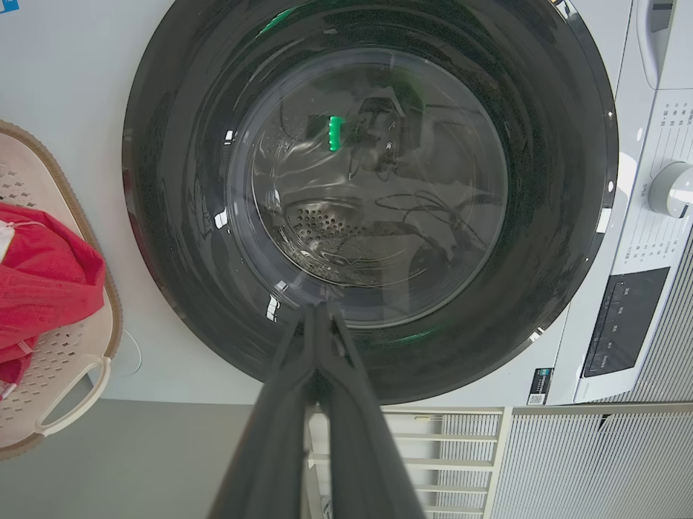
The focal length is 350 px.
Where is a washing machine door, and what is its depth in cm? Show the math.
Position in the image: (167, 215)
Endpoints: (126, 202), (613, 202)
Size in the image = 613 - 126 = 487 px
True size ≈ 44.5 cm
Depth = focal length * true size / size in the image = 350 * 44.5 / 487 = 32.0 cm
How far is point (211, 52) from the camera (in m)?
0.288
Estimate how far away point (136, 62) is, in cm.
32.3
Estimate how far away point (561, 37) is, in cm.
26.3
